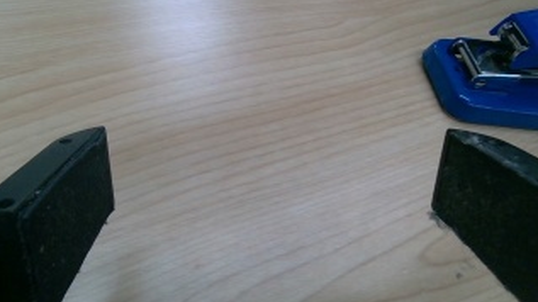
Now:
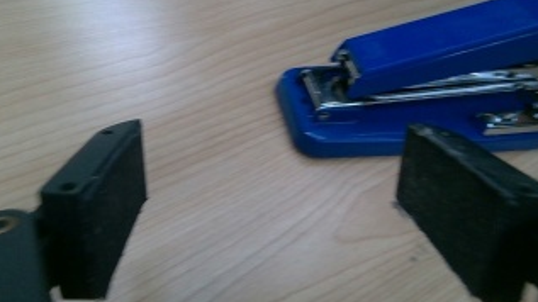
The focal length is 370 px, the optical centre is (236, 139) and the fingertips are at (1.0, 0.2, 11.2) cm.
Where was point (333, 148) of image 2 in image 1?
[489, 115]
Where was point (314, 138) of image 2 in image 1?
[470, 102]
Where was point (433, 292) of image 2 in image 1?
out of view
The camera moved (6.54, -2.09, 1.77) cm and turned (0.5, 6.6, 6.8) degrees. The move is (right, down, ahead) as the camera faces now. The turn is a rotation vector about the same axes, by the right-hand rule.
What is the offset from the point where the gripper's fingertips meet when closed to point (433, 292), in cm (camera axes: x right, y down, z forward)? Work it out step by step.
In image 1: out of view, so can't triangulate
Depth ≈ 12.7 cm
Right of the camera = (x − centre x) × depth ÷ focal length = (433 − 236) × 12.7 ÷ 370 = 6.8 cm
Down from the camera = (y − centre y) × depth ÷ focal length = (292 − 139) × 12.7 ÷ 370 = 5.3 cm
Offset = (right, down, depth) − fingertips = (6.8, 5.3, 12.7) − (1.0, 0.2, 11.2) = (5.8, 5.1, 1.5) cm
Between the fingers? no
